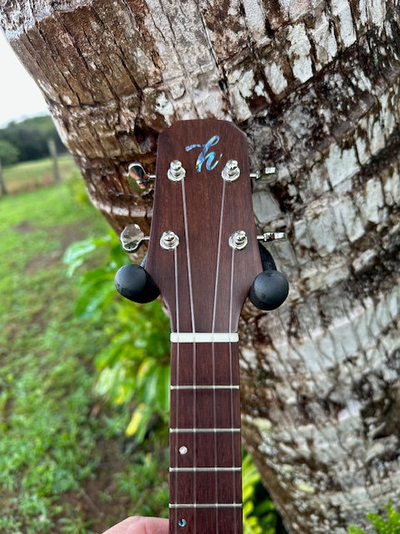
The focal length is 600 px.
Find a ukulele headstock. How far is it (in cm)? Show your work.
Position in the image: (202, 226)
Opposite edges: (201, 121), (204, 331)
Size in the image = sqrt((204 - 201)**2 + (331 - 121)**2) = 210 px
True size ~ 11.3 cm
Depth = focal length * true size / size in the image = 600 * 11.3 / 210 = 32.3 cm
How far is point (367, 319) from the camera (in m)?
0.35
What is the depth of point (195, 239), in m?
0.32
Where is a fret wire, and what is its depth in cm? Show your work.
Position in the image: (207, 505)
Opposite edges: (169, 505), (242, 505)
Size in the image = 242 - 169 = 73 px
True size ~ 3.8 cm
Depth = focal length * true size / size in the image = 600 * 3.8 / 73 = 31.2 cm
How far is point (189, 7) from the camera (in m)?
0.27
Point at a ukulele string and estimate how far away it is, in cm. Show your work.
Position in the image: (193, 353)
Opposite edges: (183, 178), (196, 531)
Size in the image = sqrt((196 - 183)**2 + (531 - 178)**2) = 353 px
True size ~ 19.0 cm
Depth = focal length * true size / size in the image = 600 * 19.0 / 353 = 32.3 cm
